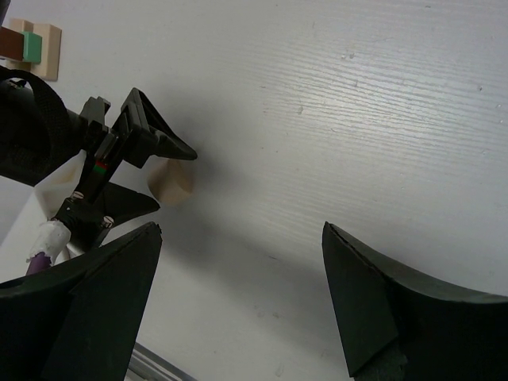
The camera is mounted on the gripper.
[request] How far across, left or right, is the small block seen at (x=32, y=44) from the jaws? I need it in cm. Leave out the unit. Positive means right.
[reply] -24.9
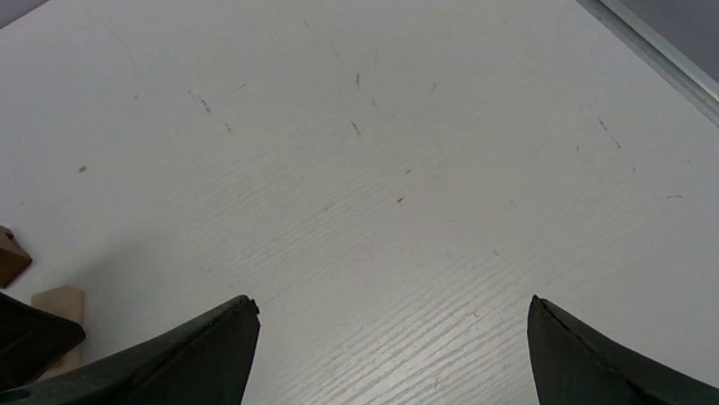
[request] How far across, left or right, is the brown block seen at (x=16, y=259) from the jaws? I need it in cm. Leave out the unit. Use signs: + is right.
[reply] -28.9
